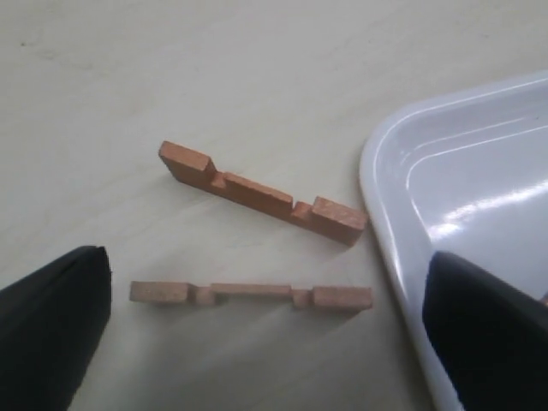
**Question:** Estimate the distance between the camera and the tray seen at (385, 215). Tell me briefly.
**Answer:** Approximately 15.0 centimetres.

**Question:** If I drew a straight line from the surface at (401, 245) to the tray seen at (385, 215), how long would it be? Tell me briefly.
**Answer:** About 1.2 centimetres, straight-line.

**Question:** Farther one, the surface at (163, 181) or the surface at (365, 385)? Tell me briefly.
**Answer:** The surface at (163, 181) is further away.

**Question:** In this picture, how far from the camera is the surface at (378, 42)? Tell me briefly.
**Answer:** It's 18.5 centimetres away.

**Question:** What's the depth to the surface at (401, 245)? Tell me briefly.
**Answer:** 14.7 centimetres, roughly.

**Question:** Tell me how far into the scene the surface at (481, 80) sits, measured from the camera. Tell me briefly.
**Answer:** Its depth is about 17.5 centimetres.

**Question:** Please tell me the depth of the surface at (155, 212) as seen from the camera. Tell me briefly.
**Answer:** The surface at (155, 212) sits about 16.4 centimetres away.

